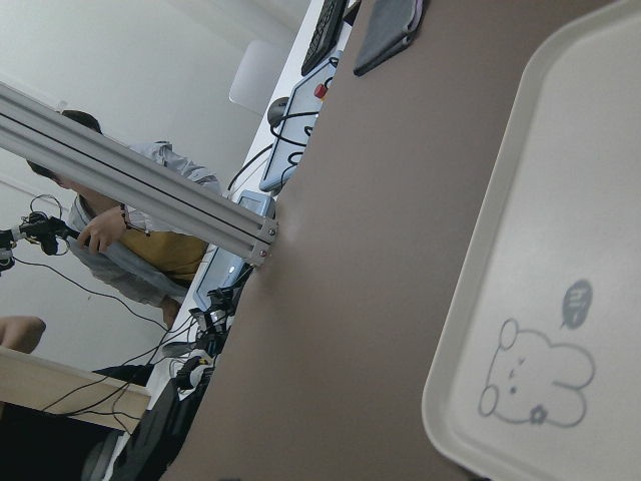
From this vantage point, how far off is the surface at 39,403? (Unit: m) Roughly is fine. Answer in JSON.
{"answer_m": 1.06}

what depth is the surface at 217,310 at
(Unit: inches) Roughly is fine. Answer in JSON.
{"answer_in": 36}

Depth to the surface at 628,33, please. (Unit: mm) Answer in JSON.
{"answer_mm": 309}

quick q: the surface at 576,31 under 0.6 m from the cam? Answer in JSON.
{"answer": true}

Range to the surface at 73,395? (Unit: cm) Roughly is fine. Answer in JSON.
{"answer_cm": 110}

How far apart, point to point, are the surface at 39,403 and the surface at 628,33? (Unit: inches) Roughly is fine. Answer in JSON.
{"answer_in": 49}

